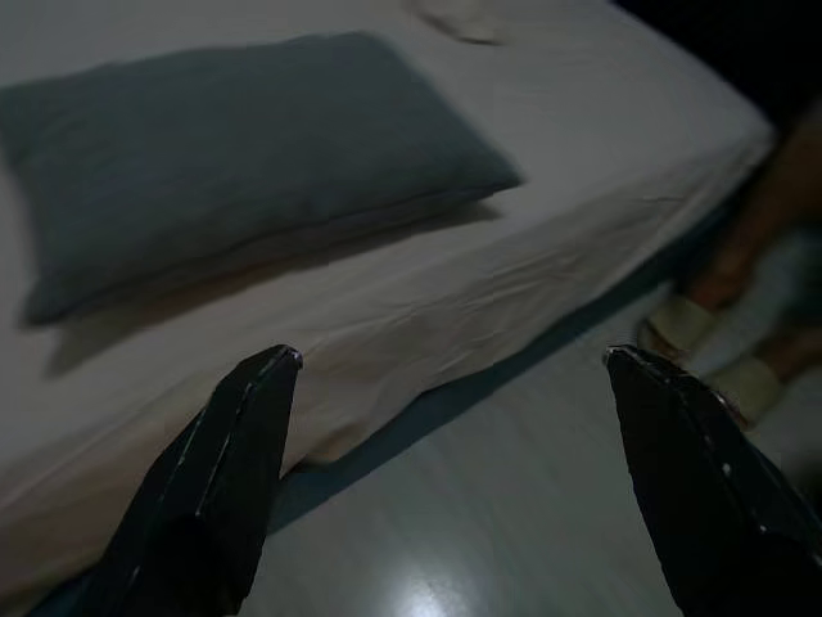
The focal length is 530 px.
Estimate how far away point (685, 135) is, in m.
0.797
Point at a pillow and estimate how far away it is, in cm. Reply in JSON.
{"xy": [230, 140], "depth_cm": 43.1}
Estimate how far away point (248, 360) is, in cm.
9.9
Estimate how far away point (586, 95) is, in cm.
82.3
